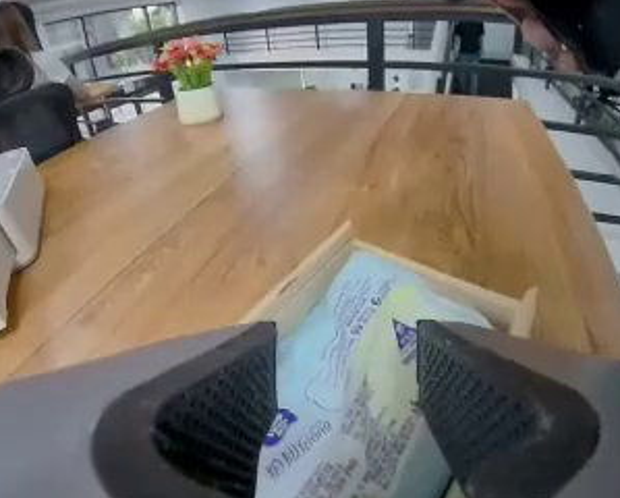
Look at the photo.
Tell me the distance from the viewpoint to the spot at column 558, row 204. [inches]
about 11.5 in

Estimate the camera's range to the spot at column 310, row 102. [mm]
about 682 mm

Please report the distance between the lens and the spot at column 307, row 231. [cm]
about 33.7 cm

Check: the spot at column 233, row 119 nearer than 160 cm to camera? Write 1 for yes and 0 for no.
1

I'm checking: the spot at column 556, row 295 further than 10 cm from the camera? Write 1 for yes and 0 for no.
1

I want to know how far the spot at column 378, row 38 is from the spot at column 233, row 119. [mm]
about 648 mm

